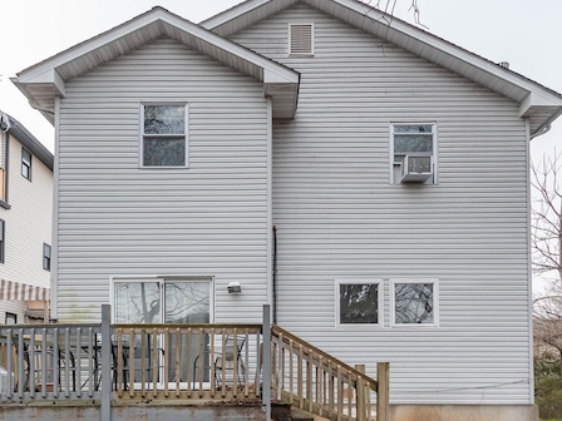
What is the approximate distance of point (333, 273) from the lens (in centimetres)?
1312

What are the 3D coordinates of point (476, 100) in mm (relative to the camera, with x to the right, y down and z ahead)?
(3566, -2010, 13568)

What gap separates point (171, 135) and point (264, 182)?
5.64 ft

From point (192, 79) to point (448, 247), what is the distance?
5390 millimetres

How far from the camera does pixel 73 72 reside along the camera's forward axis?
1196cm

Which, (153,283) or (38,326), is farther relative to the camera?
(153,283)

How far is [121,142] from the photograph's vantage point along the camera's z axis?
1205cm

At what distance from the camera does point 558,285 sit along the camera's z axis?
24.6 meters

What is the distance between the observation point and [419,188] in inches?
526

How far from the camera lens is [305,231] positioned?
13218 millimetres

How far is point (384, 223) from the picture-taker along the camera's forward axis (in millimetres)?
13282

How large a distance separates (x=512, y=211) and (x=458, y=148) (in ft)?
4.82

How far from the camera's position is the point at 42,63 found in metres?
11.5

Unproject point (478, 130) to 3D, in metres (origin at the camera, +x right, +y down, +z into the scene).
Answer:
(3.60, -1.45, 13.53)

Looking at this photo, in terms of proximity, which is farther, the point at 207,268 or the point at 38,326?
the point at 207,268

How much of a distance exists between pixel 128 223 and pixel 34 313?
1366 cm

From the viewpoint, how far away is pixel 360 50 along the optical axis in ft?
44.7

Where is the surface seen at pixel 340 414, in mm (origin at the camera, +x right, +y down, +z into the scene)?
(758, 2600, 9499)

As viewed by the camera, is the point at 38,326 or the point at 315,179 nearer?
the point at 38,326

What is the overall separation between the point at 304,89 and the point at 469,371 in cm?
579

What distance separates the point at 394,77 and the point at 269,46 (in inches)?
93.8
